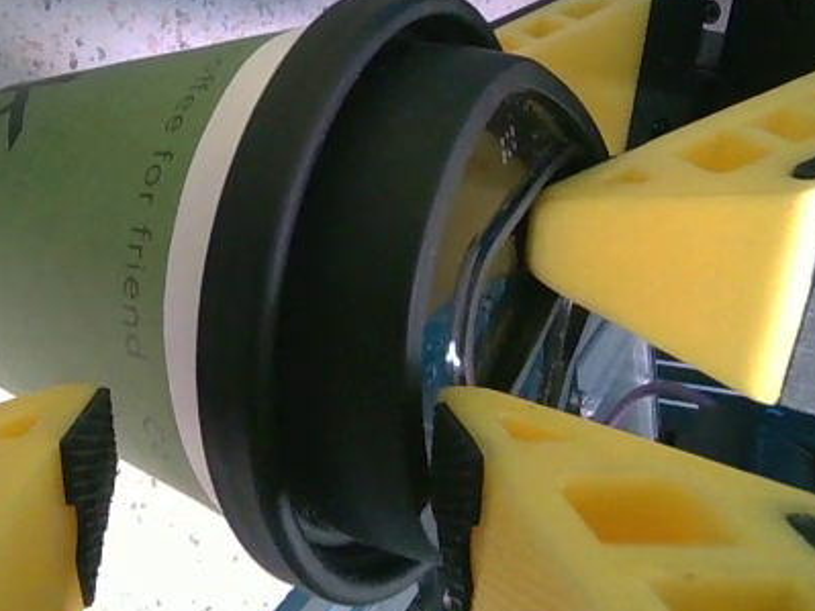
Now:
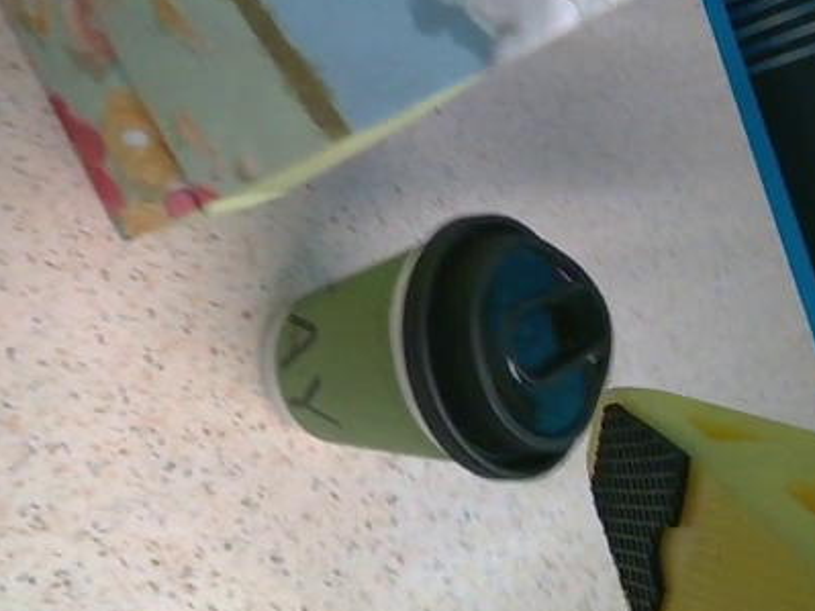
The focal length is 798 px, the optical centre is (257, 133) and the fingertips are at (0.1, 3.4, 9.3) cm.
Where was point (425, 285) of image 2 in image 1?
[303, 159]
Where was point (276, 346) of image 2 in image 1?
out of view
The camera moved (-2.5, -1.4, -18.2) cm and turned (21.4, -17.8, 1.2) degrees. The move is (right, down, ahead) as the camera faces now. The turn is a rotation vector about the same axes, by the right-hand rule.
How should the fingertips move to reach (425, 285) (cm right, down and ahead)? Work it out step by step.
In image 1: (303, 159)
Lens distortion: small
With the camera's turn undone = (303, 159) rotated by (-21.4, 17.8, -1.2) degrees = (589, 489)
Parallax in y = 489 - 285 = 204 px
Pixels from centre = 489 - 133 = 356 px
Depth = (focal length · move down - pixels from centre · move ahead) / parallax = (798 · (-1.4) - 356 · (-18.2)) / 204 = (-1117.2 - (-6479.2)) / 204 = 5362 / 204 = 26.3 cm
Right of the camera = (x - centre x) · depth / focal length = (425 - 257) · 26.3 / 798 = 5.5 cm
Down from the camera = (y - centre y) · depth / focal length = (285 - 133) · 26.3 / 798 = 5.0 cm
Offset = (right, down, depth) - fingertips = (5.5, 5.0, 26.3) - (0.1, 3.4, 9.3) = (5.4, 1.6, 17.0) cm
Would the fingertips close on that exact spot? no
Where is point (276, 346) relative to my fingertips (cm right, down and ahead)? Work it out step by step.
In image 1: out of view, so can't triangulate
Estimated depth ≈ 33.4 cm
Right of the camera = (x - centre x) · depth / focal length = (276 - 257) · 33.4 / 798 = 0.8 cm
Down from the camera = (y - centre y) · depth / focal length = (346 - 133) · 33.4 / 798 = 8.9 cm
Offset = (right, down, depth) - fingertips = (0.8, 8.9, 33.4) - (0.1, 3.4, 9.3) = (0.7, 5.5, 24.1) cm
Would the fingertips close on that exact spot? no
